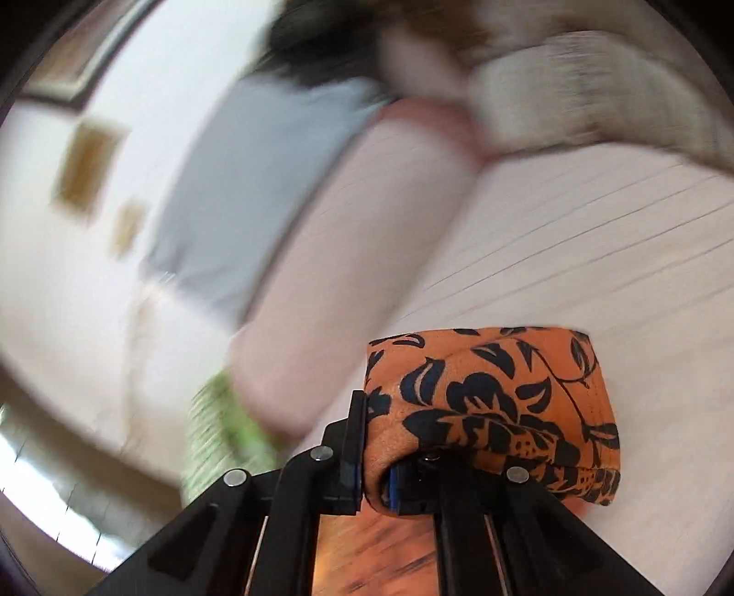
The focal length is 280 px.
Query: Need depth of point (492, 440) from the camera. Report lengths in centimeters.
Result: ~7.9 centimeters.
Query: Less than 100 centimeters between the lens and point (208, 292)?
Result: Yes.
Query: What's the range from the camera to point (390, 234) (centimeters)?
Result: ~45.1 centimeters.
Query: What distance separates point (260, 249) from the camera (centimeters)?
Result: ~55.8 centimeters.
